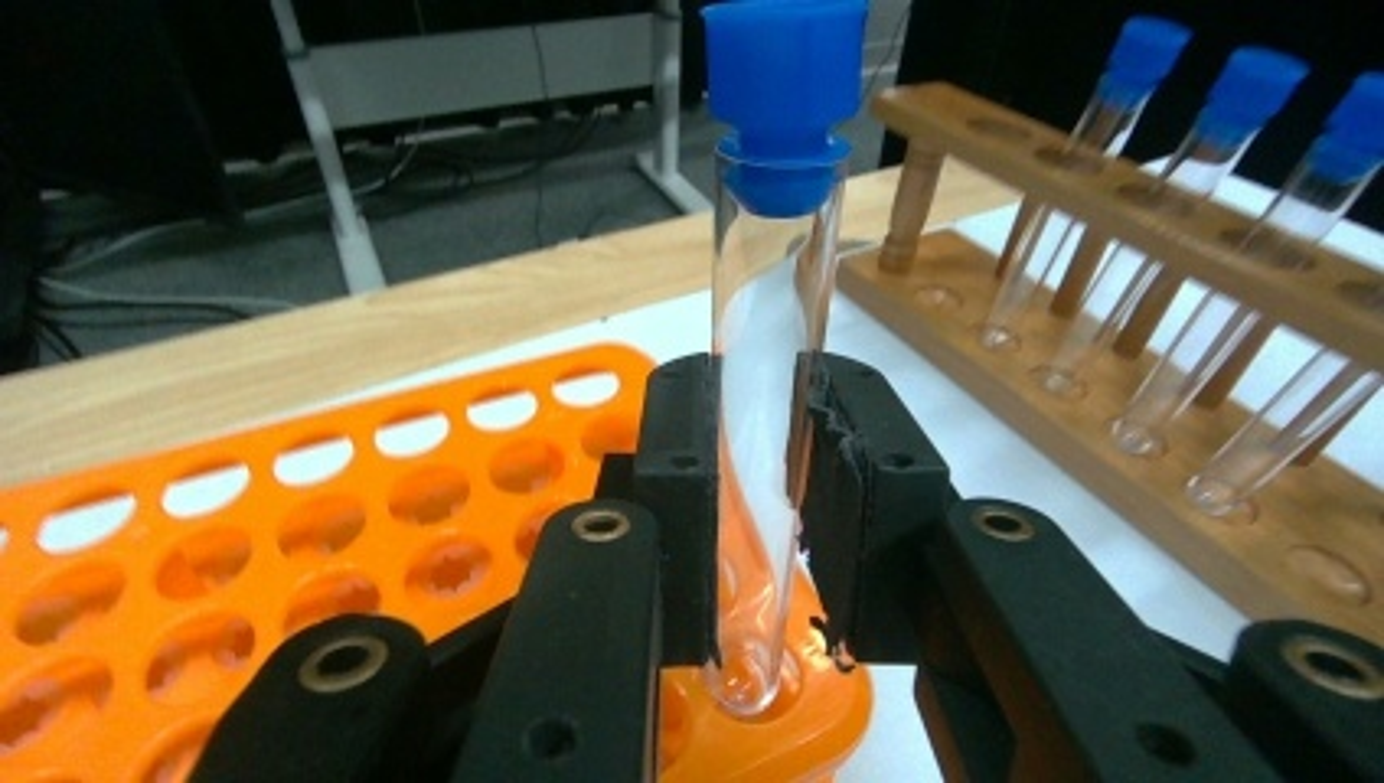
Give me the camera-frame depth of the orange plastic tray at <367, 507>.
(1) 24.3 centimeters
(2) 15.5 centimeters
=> (2) 15.5 centimeters
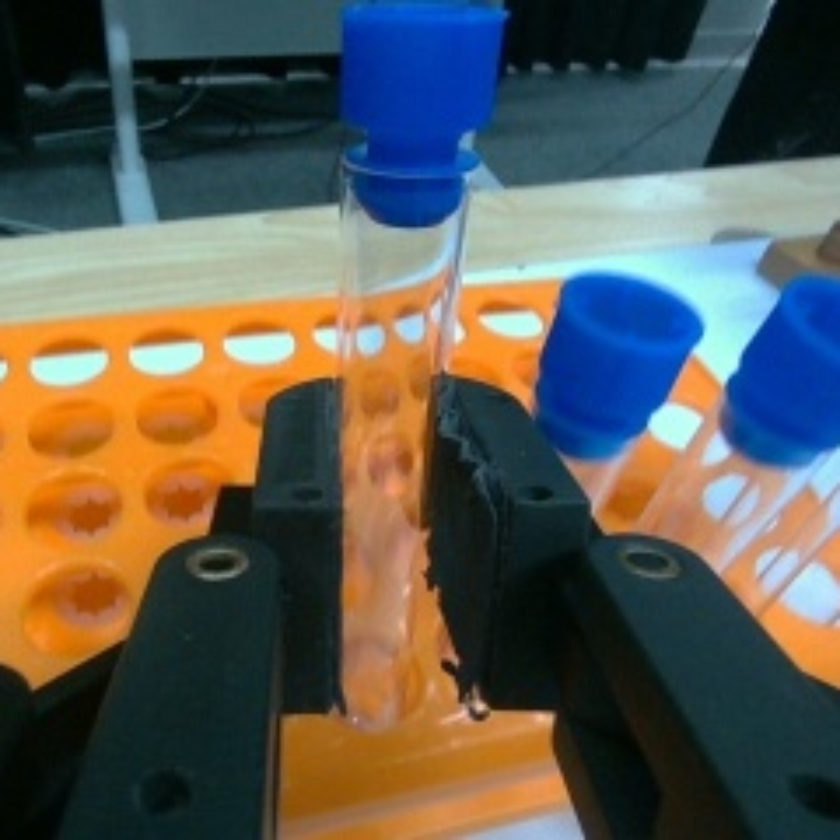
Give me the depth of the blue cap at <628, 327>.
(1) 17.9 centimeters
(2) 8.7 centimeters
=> (2) 8.7 centimeters
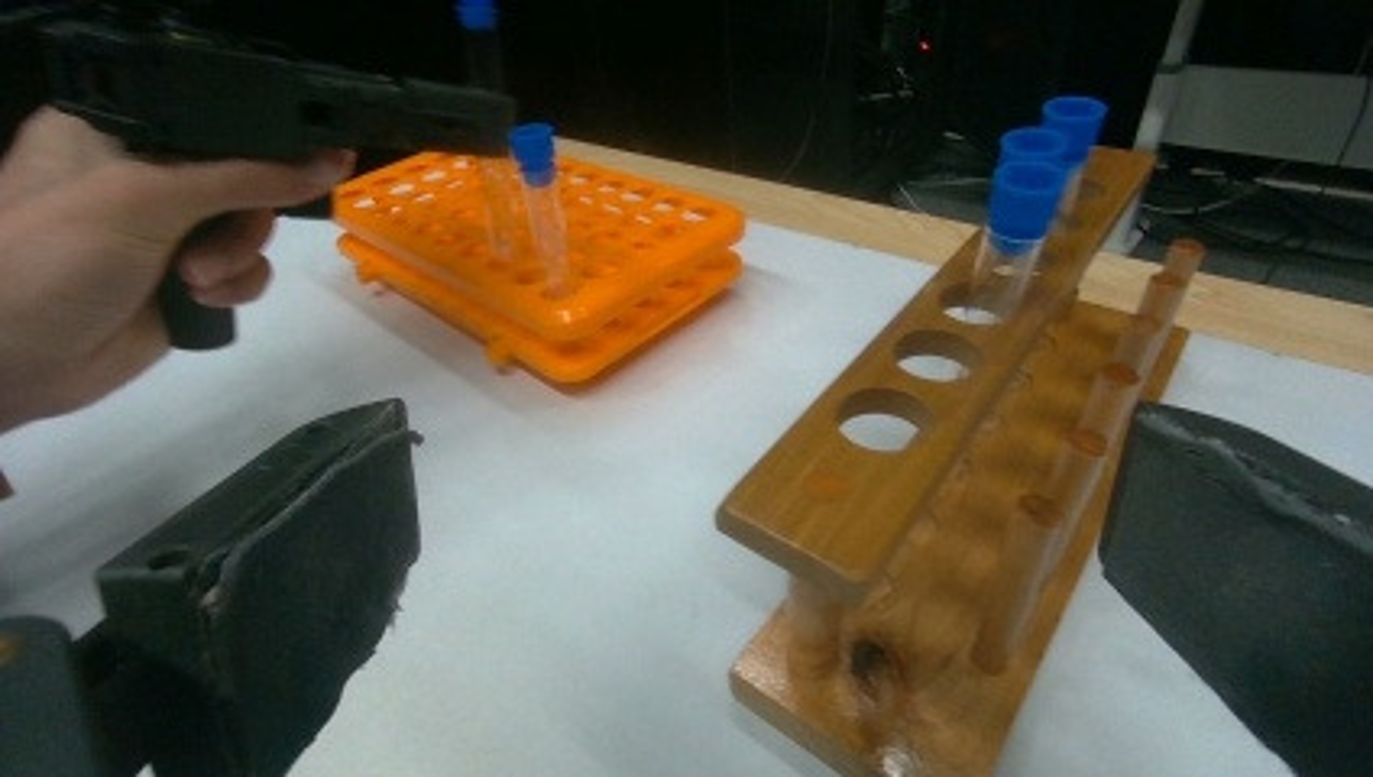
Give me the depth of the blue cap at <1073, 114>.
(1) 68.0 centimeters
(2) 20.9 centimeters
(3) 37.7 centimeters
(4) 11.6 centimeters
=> (2) 20.9 centimeters
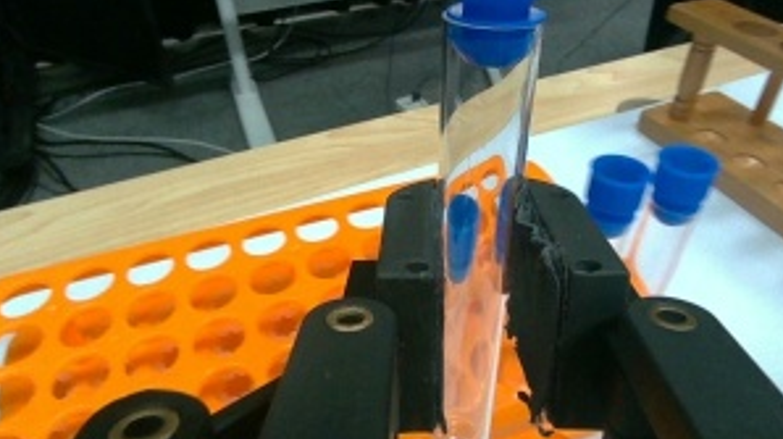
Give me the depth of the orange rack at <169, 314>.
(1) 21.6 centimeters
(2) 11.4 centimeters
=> (1) 21.6 centimeters
